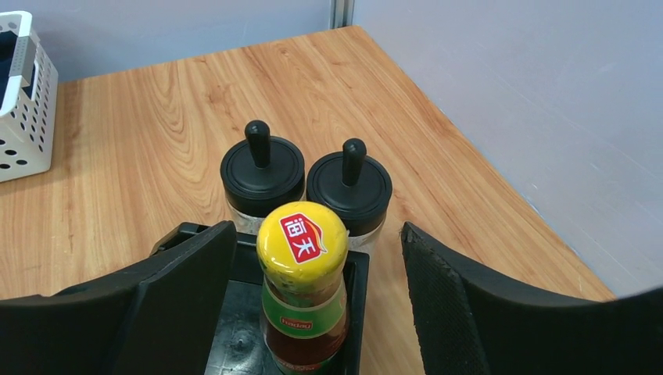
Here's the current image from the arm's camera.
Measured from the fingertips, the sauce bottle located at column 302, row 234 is 2.9 cm away.
